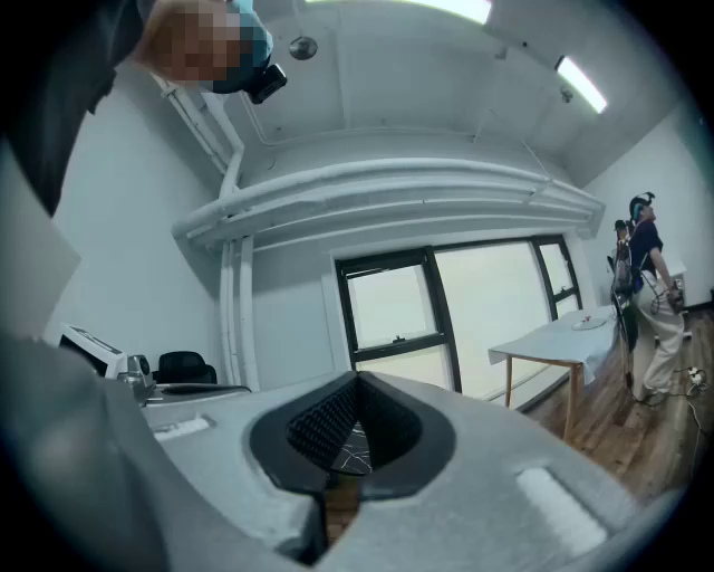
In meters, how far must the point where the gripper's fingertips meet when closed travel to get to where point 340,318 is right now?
1.181

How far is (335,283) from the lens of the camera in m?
1.295

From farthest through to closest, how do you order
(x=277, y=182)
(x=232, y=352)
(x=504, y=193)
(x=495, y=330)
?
(x=495, y=330)
(x=504, y=193)
(x=232, y=352)
(x=277, y=182)

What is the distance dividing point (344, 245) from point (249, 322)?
908 mm

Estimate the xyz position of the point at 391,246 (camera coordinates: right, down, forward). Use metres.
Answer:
(0.290, -0.358, 1.451)

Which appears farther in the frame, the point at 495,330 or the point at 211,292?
the point at 495,330

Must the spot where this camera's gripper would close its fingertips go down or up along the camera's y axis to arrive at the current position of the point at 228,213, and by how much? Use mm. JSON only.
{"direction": "up", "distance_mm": 526}

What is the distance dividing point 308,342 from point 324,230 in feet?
2.954

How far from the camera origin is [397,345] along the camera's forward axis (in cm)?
142.8

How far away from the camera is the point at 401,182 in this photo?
1.037m

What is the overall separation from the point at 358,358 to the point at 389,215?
126.6 centimetres

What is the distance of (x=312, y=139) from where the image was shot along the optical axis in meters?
1.402

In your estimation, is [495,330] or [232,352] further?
[495,330]

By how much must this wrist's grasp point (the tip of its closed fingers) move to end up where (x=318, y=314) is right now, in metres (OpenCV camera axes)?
(-0.286, 0.151, 1.100)

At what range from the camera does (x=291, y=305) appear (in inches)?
48.27

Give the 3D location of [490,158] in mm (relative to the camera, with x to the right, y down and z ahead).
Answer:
(1560, -1521, 1385)

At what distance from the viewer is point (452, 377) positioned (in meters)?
1.329

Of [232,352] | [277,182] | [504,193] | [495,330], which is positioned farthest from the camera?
[495,330]

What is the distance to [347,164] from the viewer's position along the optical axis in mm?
846

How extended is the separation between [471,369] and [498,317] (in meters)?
0.613

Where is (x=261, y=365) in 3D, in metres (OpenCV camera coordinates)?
(-0.750, 0.614, 1.129)

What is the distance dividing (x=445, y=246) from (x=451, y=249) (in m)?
0.075

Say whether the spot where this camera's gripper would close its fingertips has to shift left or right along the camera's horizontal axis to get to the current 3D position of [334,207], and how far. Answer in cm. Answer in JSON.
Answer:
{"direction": "left", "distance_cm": 15.8}

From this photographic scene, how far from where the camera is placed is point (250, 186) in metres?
1.394

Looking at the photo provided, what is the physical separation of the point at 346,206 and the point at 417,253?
2.798 ft

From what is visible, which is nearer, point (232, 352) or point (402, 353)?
point (232, 352)

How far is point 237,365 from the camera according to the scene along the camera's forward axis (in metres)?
0.942
